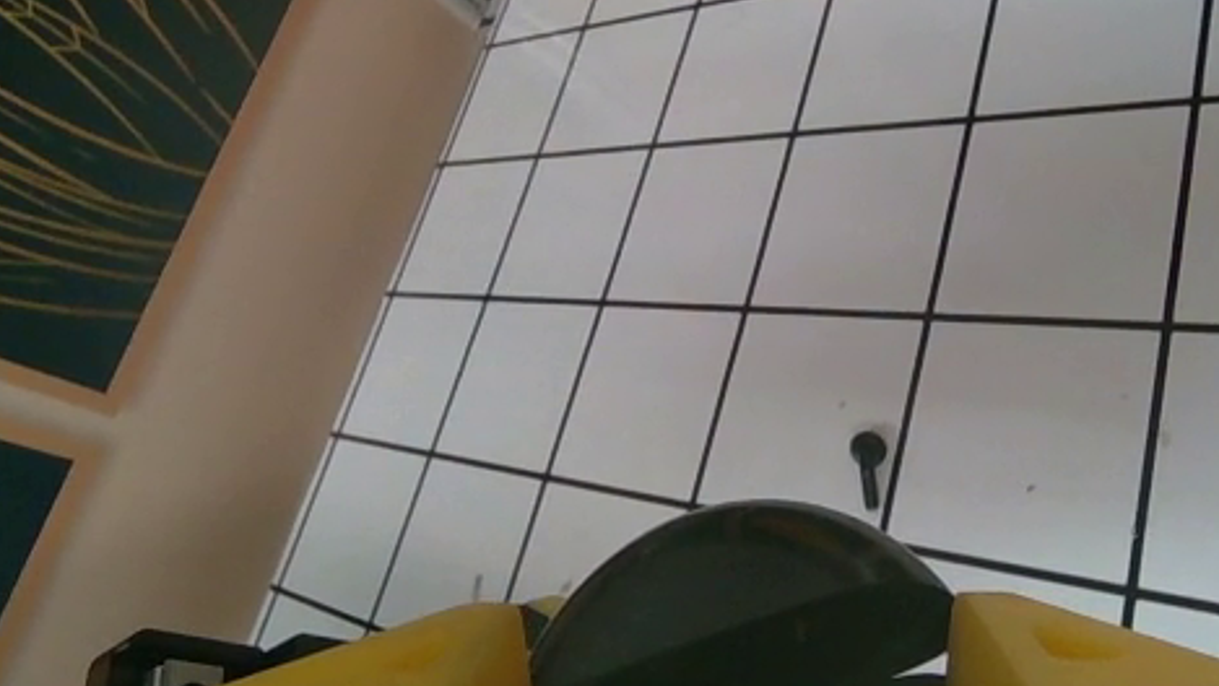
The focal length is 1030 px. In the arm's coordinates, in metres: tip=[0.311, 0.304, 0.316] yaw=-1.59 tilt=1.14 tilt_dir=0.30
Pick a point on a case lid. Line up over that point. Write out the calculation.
Case lid: pixel (742, 614)
Spot straight below the gripper: (736, 652)
Error right in the picture ≈ 0.003 m
Error up in the picture ≈ 0.002 m
Picture right, in the arm's axes = (cos(yaw), sin(yaw)) = (cos(-1.59), sin(-1.59)) = (-0.019, -1.000)
Picture up, in the arm's axes = (-sin(yaw), cos(yaw)) = (1.000, -0.019)
Move = error right * picture right + error up * picture up = 0.003 * (-0.019, -1.000) + 0.002 * (1.000, -0.019) = (0.002, -0.003) m
Target = tip + move = (0.311, 0.304) + (0.002, -0.003) = (0.313, 0.301) m
Distance to move = sqrt(0.002^2 + (-0.003)^2) = 0.004 m
Lined up to begin with (within 0.02 m)? 0.004 < 0.02, so yes
